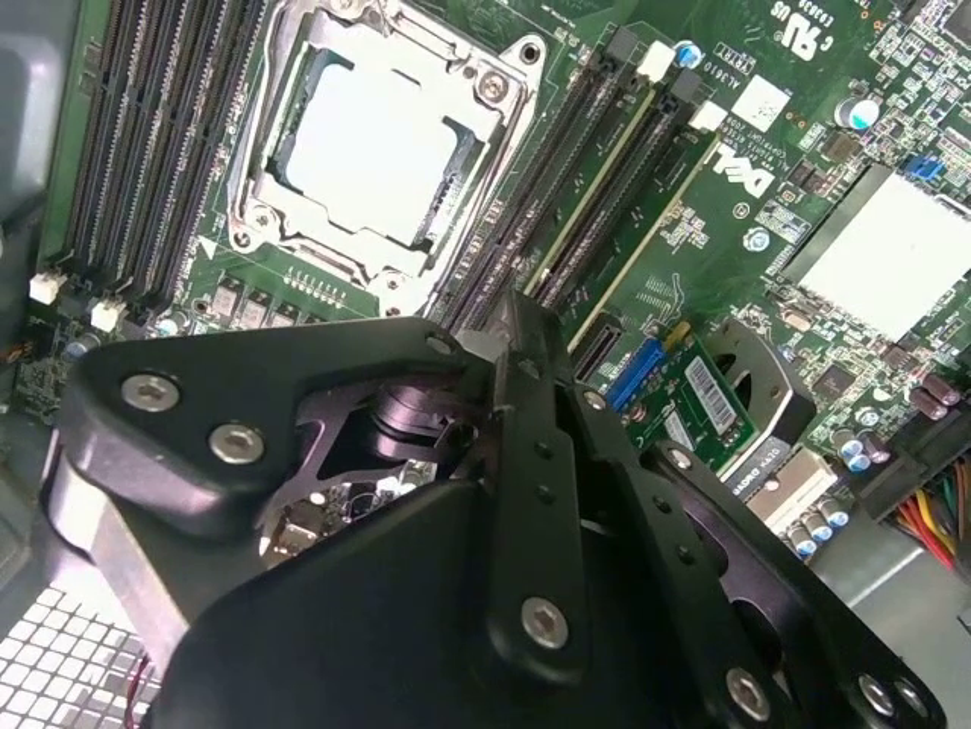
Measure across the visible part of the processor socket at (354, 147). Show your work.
Actual size ≈ 7.3 cm
Edges: (259, 123), (494, 183)
Apparent size = √((494 − 259)² + (183 − 123)²) = 243 px
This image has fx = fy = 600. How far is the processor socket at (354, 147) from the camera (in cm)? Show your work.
Distance = focal length × actual size / apparent size = 600 × 7.3 / 243 = 18.0 cm
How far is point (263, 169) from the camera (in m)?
0.185
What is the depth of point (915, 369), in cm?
21.7
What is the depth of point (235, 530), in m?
0.070
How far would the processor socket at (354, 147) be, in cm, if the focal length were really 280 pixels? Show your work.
Distance = focal length × actual size / apparent size = 280 × 7.3 / 243 = 8.4 cm
